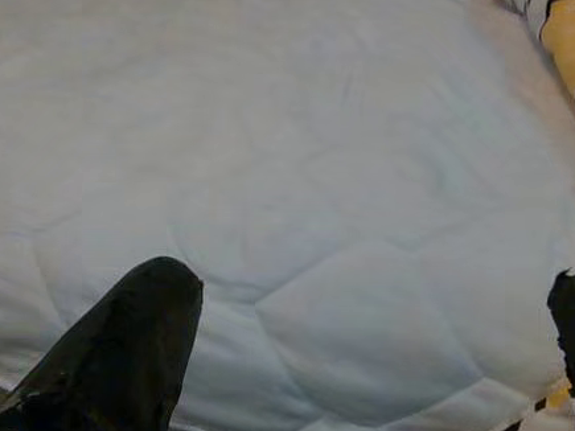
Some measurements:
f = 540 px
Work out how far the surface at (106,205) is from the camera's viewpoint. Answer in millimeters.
Somewhere near 423 mm.

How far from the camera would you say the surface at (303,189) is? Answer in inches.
The depth is 15.3 in.

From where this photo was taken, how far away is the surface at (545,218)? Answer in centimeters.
Depth: 32.4 cm.

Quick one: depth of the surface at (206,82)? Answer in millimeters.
The surface at (206,82) sits about 521 mm away.

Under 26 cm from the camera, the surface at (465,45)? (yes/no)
no

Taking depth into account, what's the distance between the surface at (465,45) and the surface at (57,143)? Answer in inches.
Around 14.8 in, point to point.

